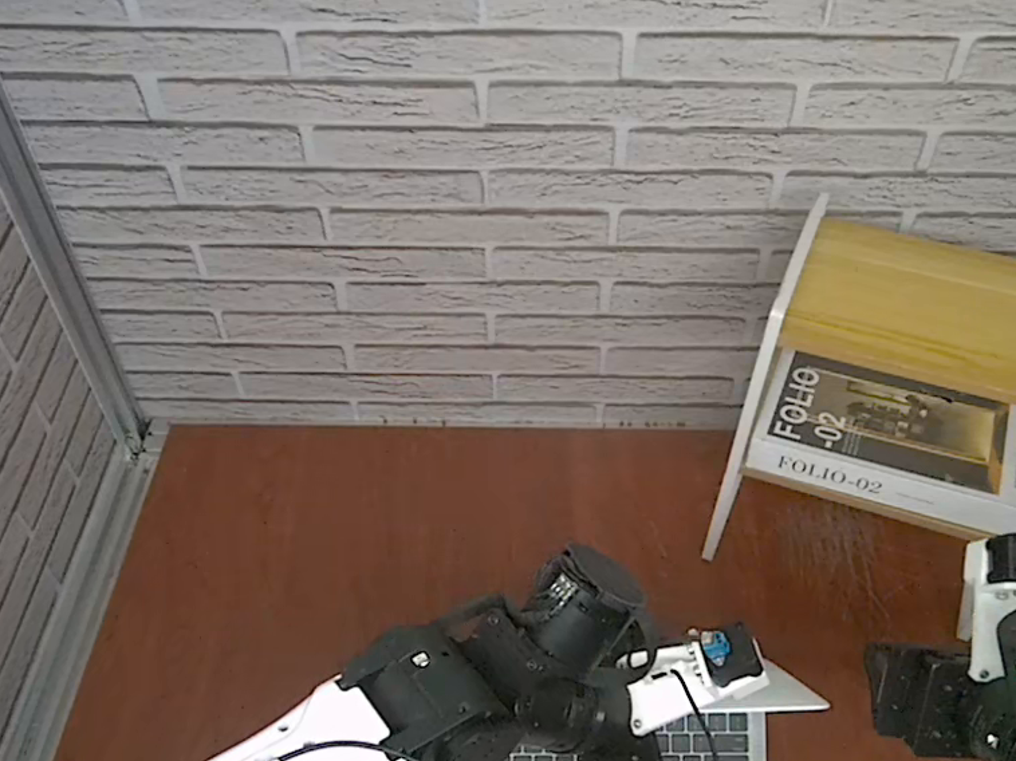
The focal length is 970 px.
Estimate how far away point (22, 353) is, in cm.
102.2
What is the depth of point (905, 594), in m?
1.08
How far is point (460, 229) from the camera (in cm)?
104.6
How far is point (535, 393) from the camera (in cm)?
122.4
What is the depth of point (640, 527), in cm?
113.9
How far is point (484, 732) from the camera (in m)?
0.50
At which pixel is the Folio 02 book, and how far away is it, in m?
(838, 422), 0.962 m
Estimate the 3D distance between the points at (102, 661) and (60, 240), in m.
0.45
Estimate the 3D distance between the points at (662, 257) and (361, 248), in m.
0.33
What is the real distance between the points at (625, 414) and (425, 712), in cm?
80.8
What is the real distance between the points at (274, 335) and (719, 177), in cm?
54.2
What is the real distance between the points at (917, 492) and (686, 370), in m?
0.37
